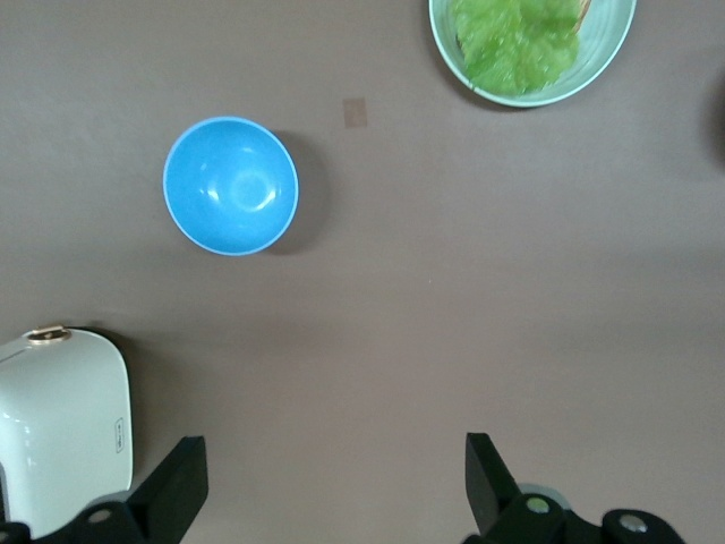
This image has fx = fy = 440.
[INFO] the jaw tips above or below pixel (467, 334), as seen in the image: Below
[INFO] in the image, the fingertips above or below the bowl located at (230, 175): Below
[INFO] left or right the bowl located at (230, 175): Left
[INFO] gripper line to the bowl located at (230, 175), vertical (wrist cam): Up by 14.5cm
